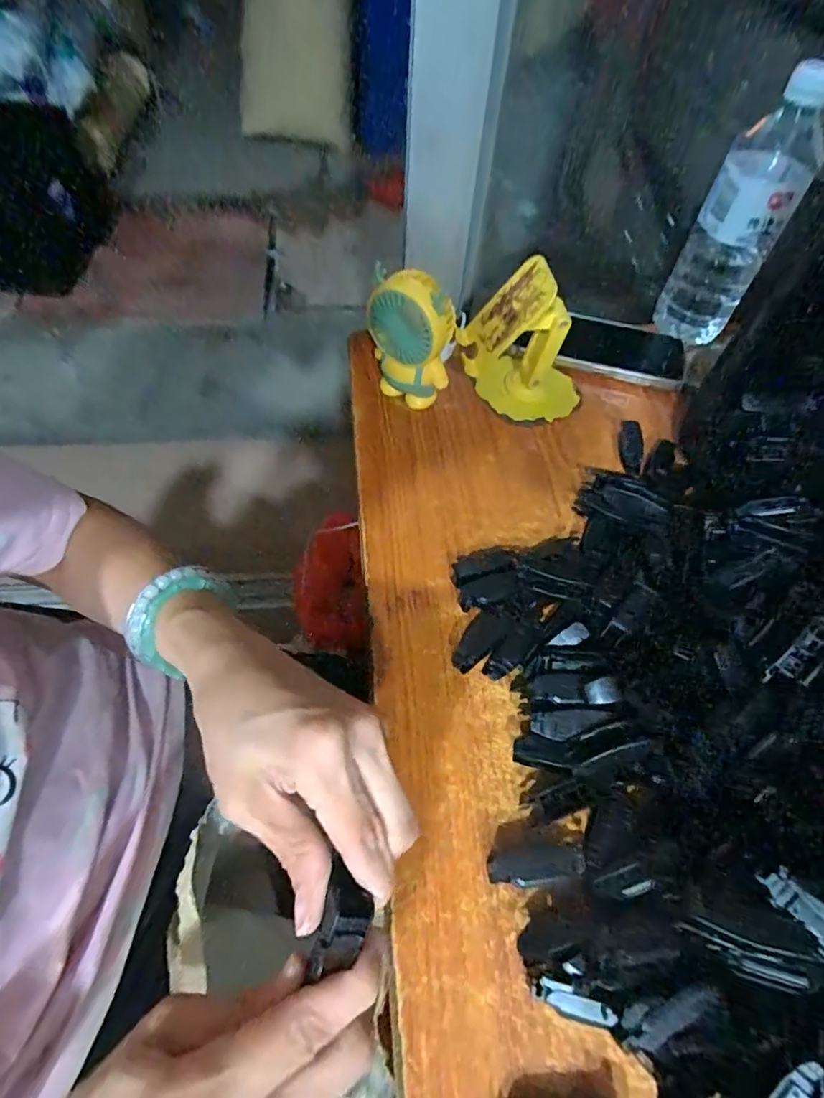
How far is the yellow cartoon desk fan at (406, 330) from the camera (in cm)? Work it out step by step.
Opposite edges: (399, 270), (429, 407)
Real size ≈ 11.5 cm
Apparent size = √((429 - 399)² + (407 - 270)²) = 140 px
Focal length ≈ 530 px
Depth = focal length · real size / apparent size = 530 · 11.5 / 140 = 43.5 cm
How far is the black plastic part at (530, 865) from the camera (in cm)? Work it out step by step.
Opposite edges: (488, 871), (583, 858)
Real size ≈ 5.0 cm
Apparent size = √((583 - 488)² + (871 - 858)²) = 96 px
Depth = focal length · real size / apparent size = 530 · 5.0 / 96 = 27.6 cm
